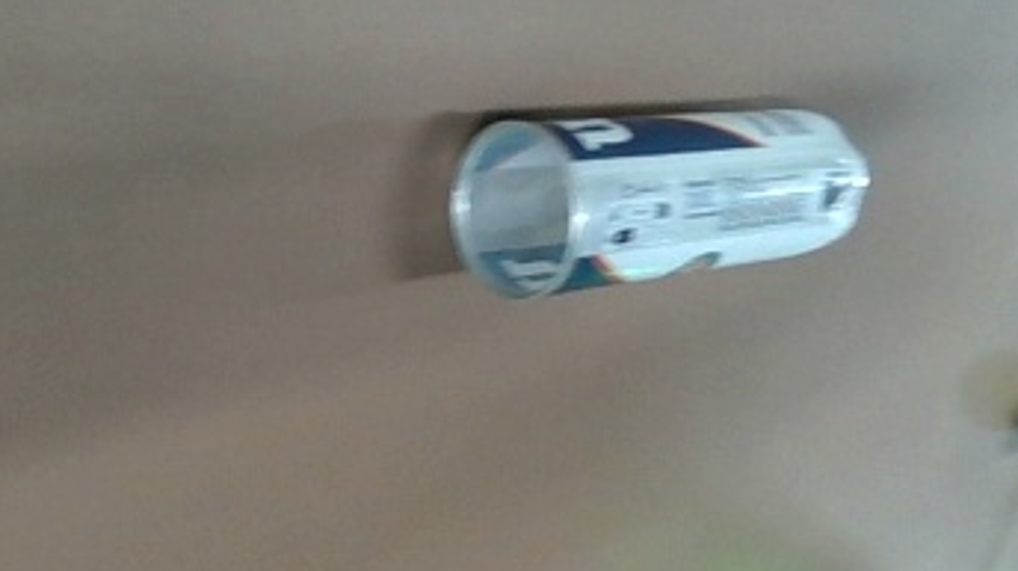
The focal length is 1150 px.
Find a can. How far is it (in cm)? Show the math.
Location: (596, 202)
Edges: (656, 117), (662, 277)
Size in pixels = √((662 − 656)² + (277 − 117)²) = 160 px
Real size ≈ 7.0 cm
Distance = focal length × real size / size in pixels = 1150 × 7.0 / 160 = 50.3 cm
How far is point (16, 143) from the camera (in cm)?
38.2
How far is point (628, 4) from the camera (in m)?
0.520
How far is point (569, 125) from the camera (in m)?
0.481
